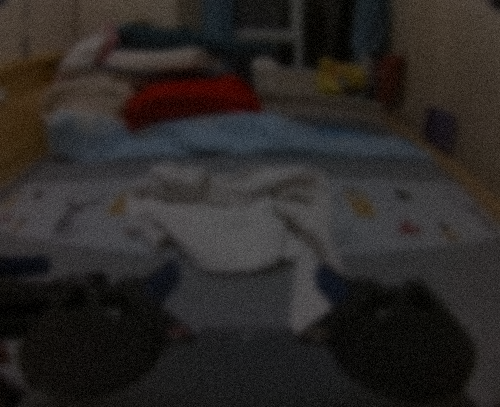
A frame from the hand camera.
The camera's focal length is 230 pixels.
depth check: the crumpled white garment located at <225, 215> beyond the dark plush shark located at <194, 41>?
no
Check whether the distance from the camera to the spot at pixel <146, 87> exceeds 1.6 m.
no
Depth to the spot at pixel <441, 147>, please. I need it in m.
0.986
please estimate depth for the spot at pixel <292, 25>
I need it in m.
1.638
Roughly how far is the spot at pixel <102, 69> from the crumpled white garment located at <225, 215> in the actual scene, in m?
0.961
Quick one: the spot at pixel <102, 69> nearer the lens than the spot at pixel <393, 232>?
no
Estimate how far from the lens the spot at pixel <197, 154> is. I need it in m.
0.825
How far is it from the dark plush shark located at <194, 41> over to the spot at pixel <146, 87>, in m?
0.311
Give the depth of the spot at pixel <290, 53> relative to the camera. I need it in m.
1.822
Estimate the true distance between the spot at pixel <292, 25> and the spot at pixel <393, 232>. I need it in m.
2.120
